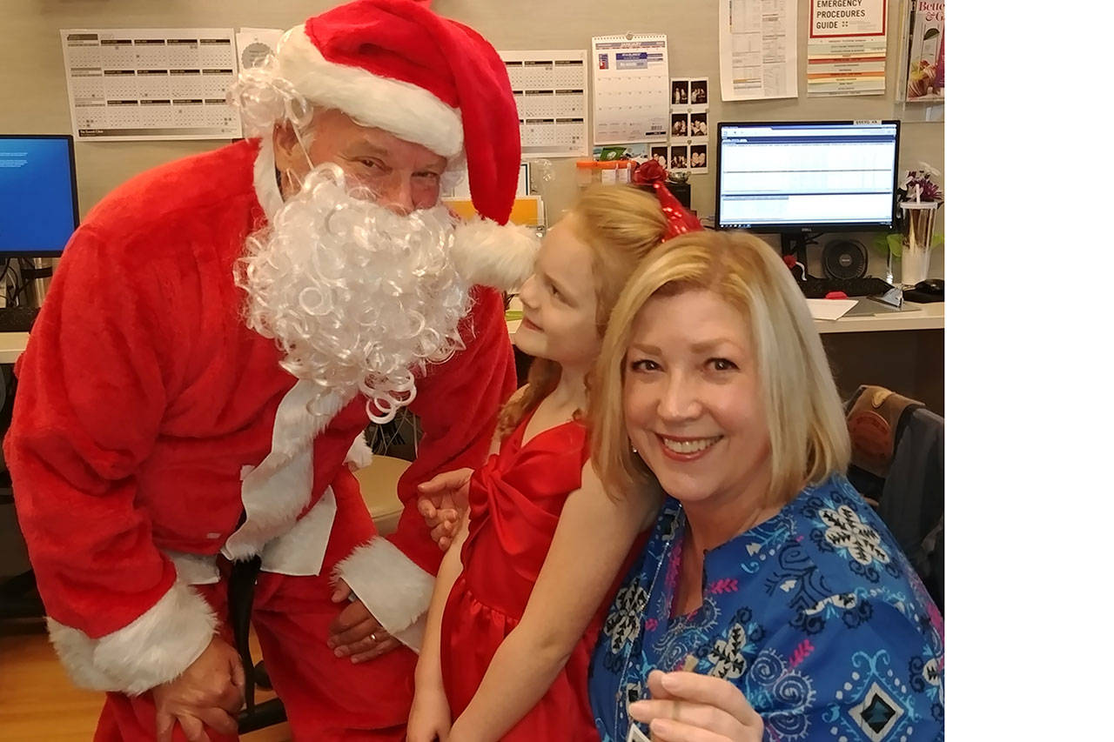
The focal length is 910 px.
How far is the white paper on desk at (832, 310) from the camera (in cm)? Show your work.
Edge pixels: (806, 302), (858, 302)
Real span: about 14.6 cm
Span in the image = 858 - 806 = 52 px
Distance = focal length * real span / span in the image = 910 * 14.6 / 52 = 255.5 cm
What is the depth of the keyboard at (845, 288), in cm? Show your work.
Edge pixels: (800, 288), (892, 286)
Real span: about 28.6 cm
Span in the image = sqrt((892 - 800)^2 + (288 - 286)^2) = 92 px
Distance = focal length * real span / span in the image = 910 * 28.6 / 92 = 282.9 cm
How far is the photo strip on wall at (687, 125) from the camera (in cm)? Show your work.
Edge pixels: (690, 78), (686, 173)
Real span: about 30.6 cm
Span in the image = sqrt((690 - 686)^2 + (173 - 78)^2) = 95 px
Distance = focal length * real span / span in the image = 910 * 30.6 / 95 = 293.1 cm
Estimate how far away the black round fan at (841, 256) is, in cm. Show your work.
Edge pixels: (820, 258), (868, 258)
Real span: about 15.7 cm
Span in the image = 868 - 820 = 48 px
Distance = focal length * real span / span in the image = 910 * 15.7 / 48 = 297.6 cm
